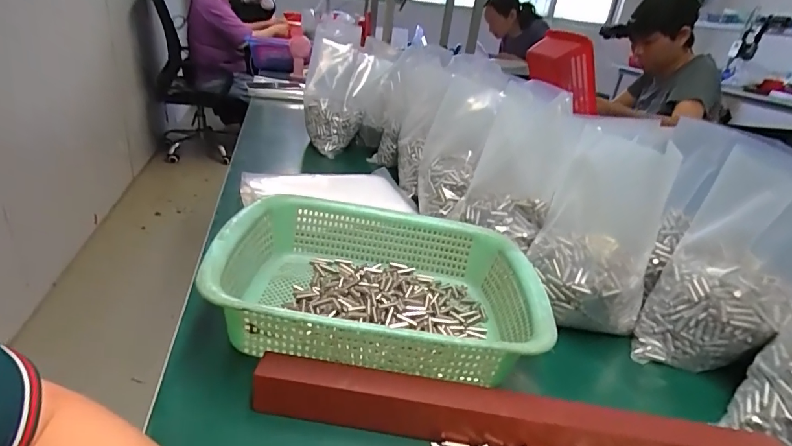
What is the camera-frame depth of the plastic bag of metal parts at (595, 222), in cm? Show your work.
Edge pixels: (619, 136), (566, 326)
Actual span parallel to the image plane ≈ 21.0 cm
Apparent span = √((619 - 566)² + (326 - 136)²) = 197 px
Focal length ≈ 440 px
Distance = focal length · actual span / apparent span = 440 · 21.0 / 197 = 46.9 cm
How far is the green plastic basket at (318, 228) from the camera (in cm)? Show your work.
Edge pixels: (195, 276), (556, 325)
Actual span parallel to the image plane ≈ 36.1 cm
Apparent span = √((556 - 195)² + (325 - 276)²) = 364 px
Distance = focal length · actual span / apparent span = 440 · 36.1 / 364 = 43.6 cm
